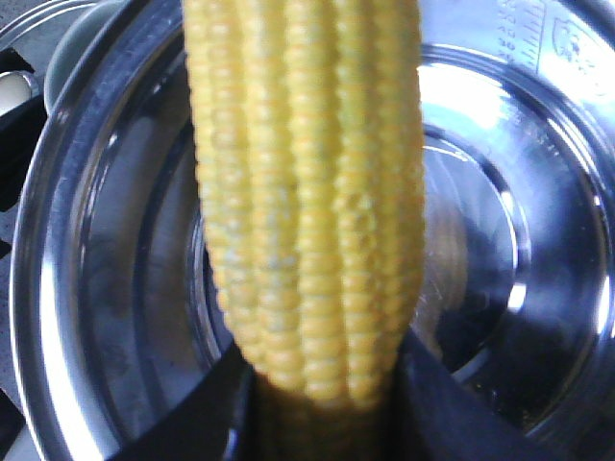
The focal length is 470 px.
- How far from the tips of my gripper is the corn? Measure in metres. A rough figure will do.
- 0.06 metres
